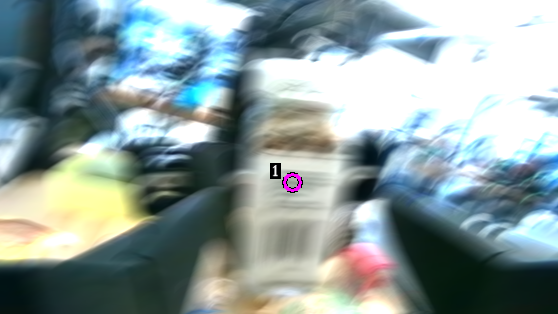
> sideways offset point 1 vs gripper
left by 0.004 metres
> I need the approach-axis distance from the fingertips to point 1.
approximately 0.016 metres
